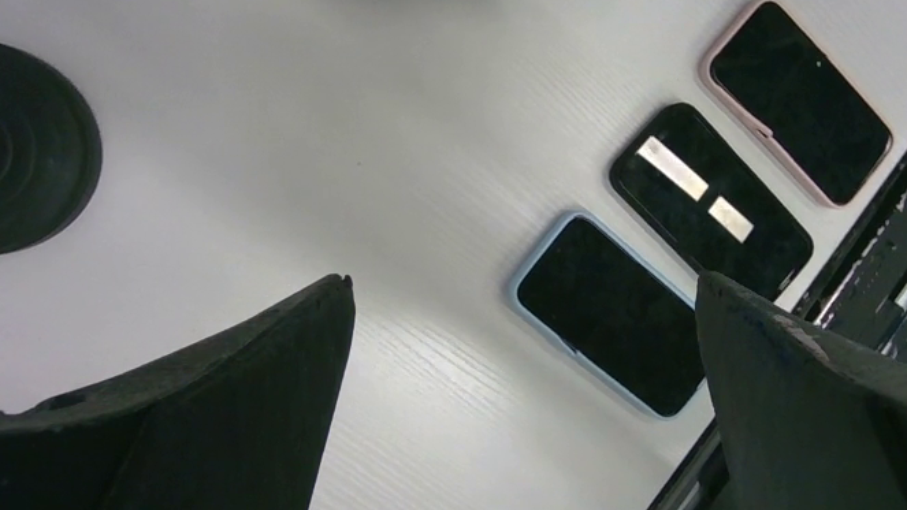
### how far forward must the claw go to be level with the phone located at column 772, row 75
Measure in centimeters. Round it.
The phone located at column 772, row 75: 24 centimeters.

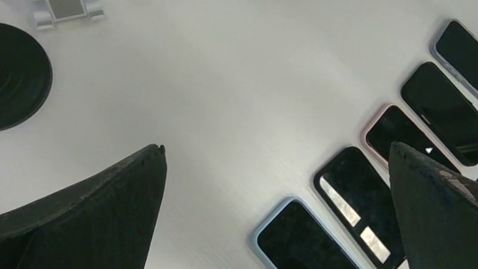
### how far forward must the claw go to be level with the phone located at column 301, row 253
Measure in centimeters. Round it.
The phone located at column 301, row 253: 6 centimeters.

